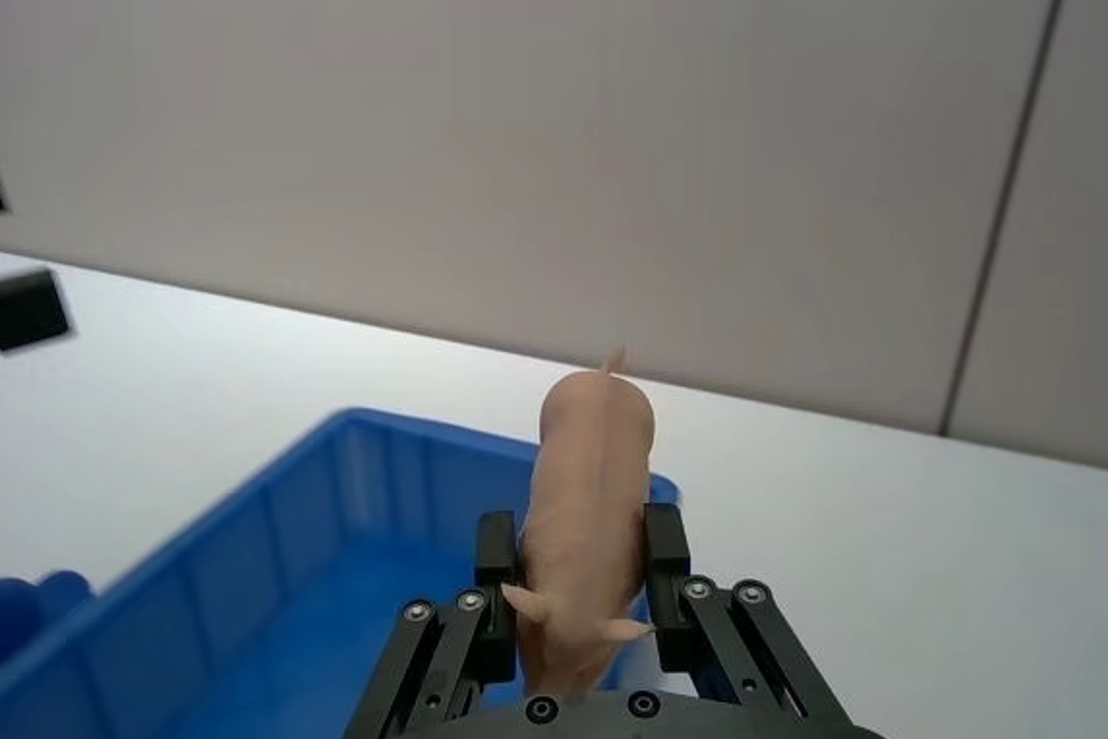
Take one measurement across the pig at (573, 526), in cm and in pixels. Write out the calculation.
Real span ~ 2.4 cm
Endpoints: (524, 524), (638, 530)
Span in pixels = sqrt((638 - 524)**2 + (530 - 524)**2) = 114 px
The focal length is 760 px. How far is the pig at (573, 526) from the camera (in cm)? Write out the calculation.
Depth = focal length * real span / span in pixels = 760 * 2.4 / 114 = 16.0 cm
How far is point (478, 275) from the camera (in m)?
0.605
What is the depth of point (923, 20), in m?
0.422
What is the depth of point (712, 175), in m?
0.503
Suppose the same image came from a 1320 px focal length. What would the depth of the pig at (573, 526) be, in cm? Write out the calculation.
Depth = focal length * real span / span in pixels = 1320 * 2.4 / 114 = 27.8 cm
